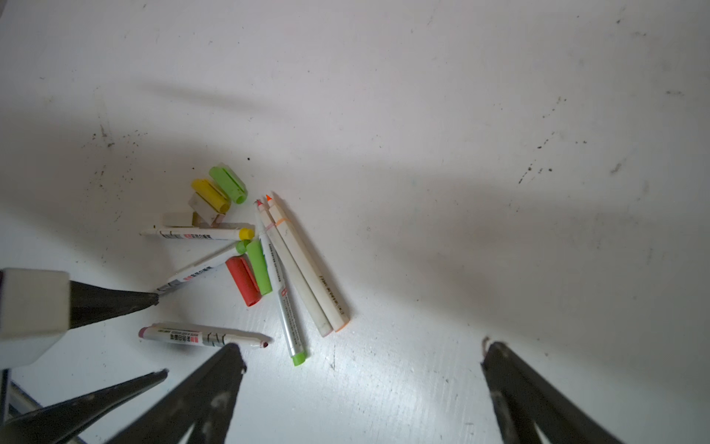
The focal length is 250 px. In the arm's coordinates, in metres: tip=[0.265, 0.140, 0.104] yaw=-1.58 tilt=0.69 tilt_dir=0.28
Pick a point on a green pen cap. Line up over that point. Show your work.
Green pen cap: pixel (223, 174)
Going straight down, the gripper lands at: (390, 314)
Gap right in the image ≈ -0.152 m
Gap up in the image ≈ 0.112 m
Image right, in the arm's axes = (cos(yaw), sin(yaw)) = (cos(-1.58), sin(-1.58)) = (-0.009, -1.000)
Image up, in the arm's axes = (-sin(yaw), cos(yaw)) = (1.000, -0.009)
Move = gap right · image right + gap up · image up = -0.152 · (-0.009, -1.000) + 0.112 · (1.000, -0.009) = (0.113, 0.151) m
New position = tip + move = (0.265, 0.140) + (0.113, 0.151) = (0.378, 0.291) m
Distance to move = √(0.113² + 0.151²) = 0.189 m
Lined up before moving (within 0.02 m)? 0.189 ≥ 0.02, so no
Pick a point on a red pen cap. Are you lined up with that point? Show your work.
Red pen cap: pixel (237, 265)
Going straight down, the gripper lands at: (390, 314)
Gap right in the image ≈ -0.129 m
Gap up in the image ≈ 0.034 m
Image right, in the arm's axes = (cos(yaw), sin(yaw)) = (cos(-1.58), sin(-1.58)) = (-0.009, -1.000)
Image up, in the arm's axes = (-sin(yaw), cos(yaw)) = (1.000, -0.009)
Move = gap right · image right + gap up · image up = -0.129 · (-0.009, -1.000) + 0.034 · (1.000, -0.009) = (0.035, 0.129) m
New position = tip + move = (0.265, 0.140) + (0.035, 0.129) = (0.300, 0.269) m
Distance to move = √(0.035² + 0.129²) = 0.134 m
Lined up (within 0.02 m)? 0.134 ≥ 0.02, so no
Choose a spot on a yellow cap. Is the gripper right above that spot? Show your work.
Yellow cap: pixel (245, 233)
Going straight down, the gripper lands at: (390, 314)
Gap right in the image ≈ -0.125 m
Gap up in the image ≈ 0.059 m
Image right, in the arm's axes = (cos(yaw), sin(yaw)) = (cos(-1.58), sin(-1.58)) = (-0.009, -1.000)
Image up, in the arm's axes = (-sin(yaw), cos(yaw)) = (1.000, -0.009)
Move = gap right · image right + gap up · image up = -0.125 · (-0.009, -1.000) + 0.059 · (1.000, -0.009) = (0.060, 0.124) m
New position = tip + move = (0.265, 0.140) + (0.060, 0.124) = (0.325, 0.264) m
Distance to move = √(0.060² + 0.124²) = 0.138 m
Lined up (within 0.02 m)? 0.138 ≥ 0.02, so no
